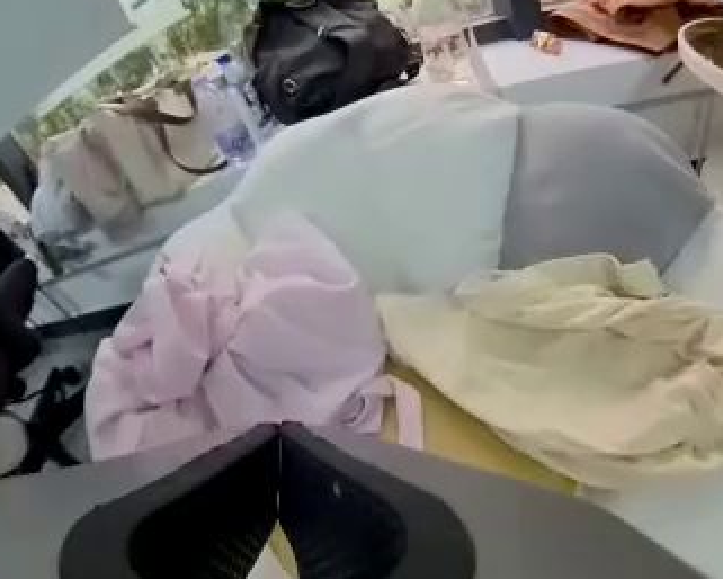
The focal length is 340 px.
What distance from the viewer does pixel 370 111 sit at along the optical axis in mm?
501

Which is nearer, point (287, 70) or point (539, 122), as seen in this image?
point (539, 122)

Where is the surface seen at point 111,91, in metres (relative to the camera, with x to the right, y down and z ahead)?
(-0.862, -0.714, 0.874)

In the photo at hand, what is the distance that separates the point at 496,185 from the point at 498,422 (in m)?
0.296

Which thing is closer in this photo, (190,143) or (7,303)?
(7,303)

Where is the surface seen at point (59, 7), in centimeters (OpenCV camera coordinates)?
(-66.1, -66.1, 43.0)

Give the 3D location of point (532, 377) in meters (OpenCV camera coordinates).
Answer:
(0.183, 0.093, 0.354)

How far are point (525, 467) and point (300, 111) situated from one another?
0.674 metres

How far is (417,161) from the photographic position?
0.469 meters

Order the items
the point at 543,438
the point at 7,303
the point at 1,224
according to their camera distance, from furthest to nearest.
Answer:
the point at 1,224, the point at 7,303, the point at 543,438

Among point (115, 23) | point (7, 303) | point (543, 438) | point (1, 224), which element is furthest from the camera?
point (1, 224)

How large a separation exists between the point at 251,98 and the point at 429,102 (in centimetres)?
41.2

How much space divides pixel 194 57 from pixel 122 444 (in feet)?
3.705

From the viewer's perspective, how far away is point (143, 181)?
60.5 centimetres

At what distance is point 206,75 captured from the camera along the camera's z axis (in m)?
0.554

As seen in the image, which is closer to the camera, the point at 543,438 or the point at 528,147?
the point at 543,438

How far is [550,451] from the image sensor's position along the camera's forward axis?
0.296 m

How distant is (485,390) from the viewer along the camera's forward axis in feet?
1.166

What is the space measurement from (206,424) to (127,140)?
600 millimetres

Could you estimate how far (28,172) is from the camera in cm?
79.9

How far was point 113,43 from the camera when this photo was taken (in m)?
0.530

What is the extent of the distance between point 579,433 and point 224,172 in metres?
0.700

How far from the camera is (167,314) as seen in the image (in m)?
0.336
